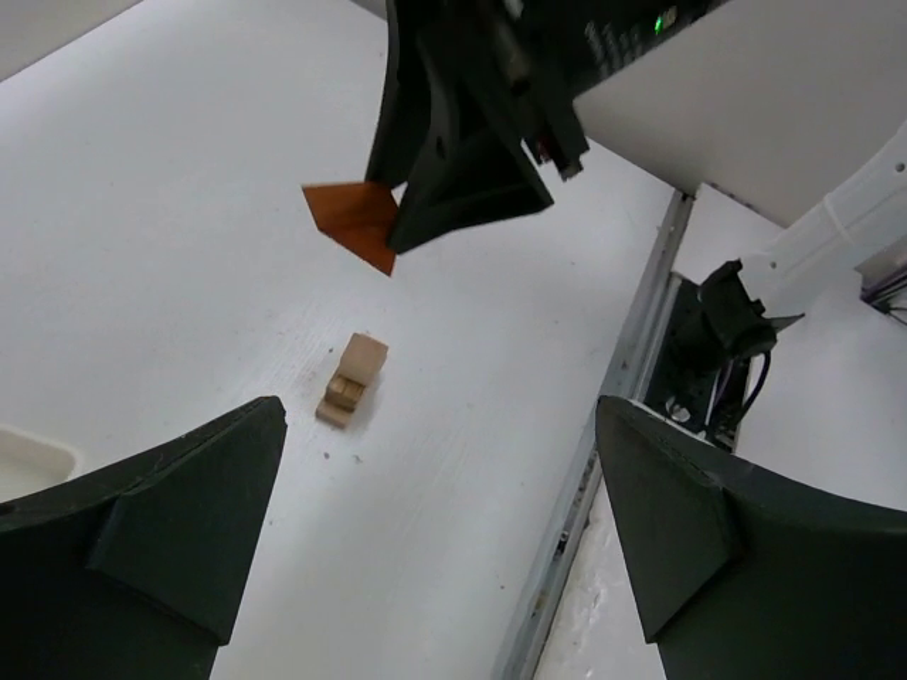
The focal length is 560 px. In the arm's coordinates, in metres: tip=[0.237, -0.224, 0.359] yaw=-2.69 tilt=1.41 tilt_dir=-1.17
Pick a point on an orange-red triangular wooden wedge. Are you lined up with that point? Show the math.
Orange-red triangular wooden wedge: at (355, 213)
Where the gripper would land if it went straight down: (342, 575)
Error right in the picture ≈ -0.026 m (measured parallel to the ground, though from here the point appears right of the landing spot)
Error up in the picture ≈ 0.126 m
Picture right, in the arm's axes = (cos(yaw), sin(yaw)) = (cos(-2.69), sin(-2.69)) = (-0.900, -0.436)
Picture up, in the arm's axes = (-sin(yaw), cos(yaw)) = (0.436, -0.900)
Move = error right * picture right + error up * picture up = -0.026 * (-0.900, -0.436) + 0.126 * (0.436, -0.900) = (0.078, -0.102) m
Goal = tip + move = (0.237, -0.224) + (0.078, -0.102) = (0.315, -0.326) m
Length of the move = sqrt(0.078^2 + (-0.102)^2) = 0.128 m
Lined up (within 0.02 m)? 0.128 >= 0.02, so no
